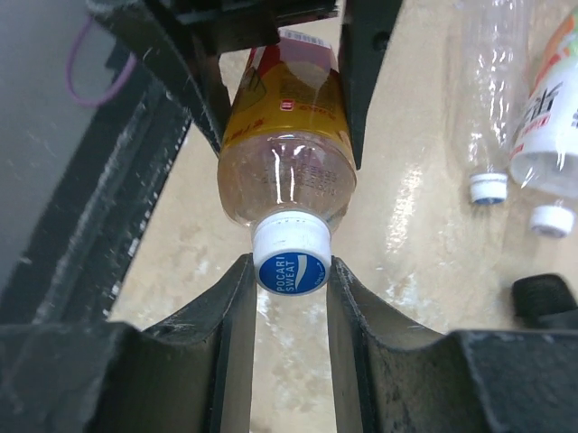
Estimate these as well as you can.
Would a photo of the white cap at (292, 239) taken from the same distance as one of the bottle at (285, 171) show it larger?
no
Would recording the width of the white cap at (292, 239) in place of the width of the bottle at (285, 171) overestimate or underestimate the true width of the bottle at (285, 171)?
underestimate
